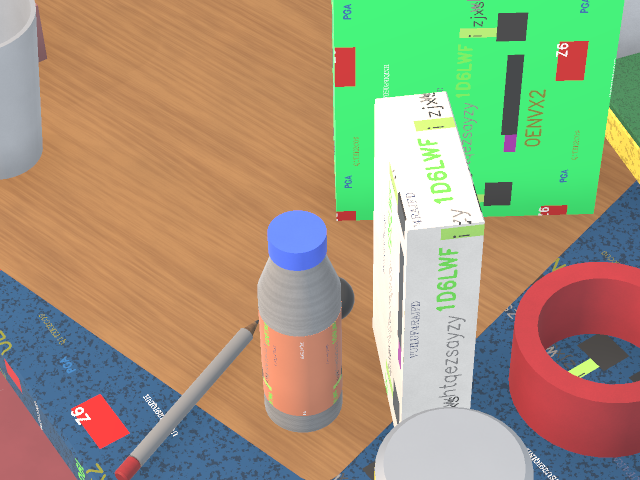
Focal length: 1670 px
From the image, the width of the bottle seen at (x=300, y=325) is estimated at 43 millimeters.
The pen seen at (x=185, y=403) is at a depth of 933 millimeters.
